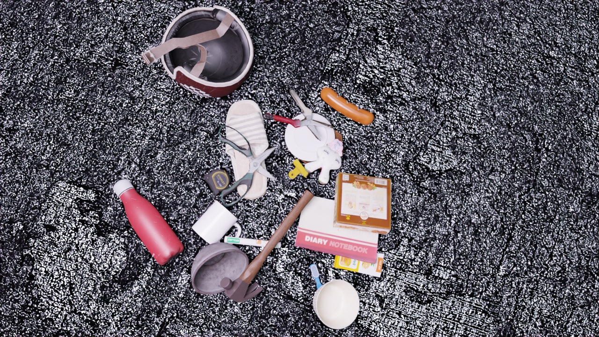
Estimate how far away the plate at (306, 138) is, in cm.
115.2
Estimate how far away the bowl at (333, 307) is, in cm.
106.6
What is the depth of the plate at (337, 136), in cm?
116.8
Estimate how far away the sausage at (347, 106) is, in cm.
118.8
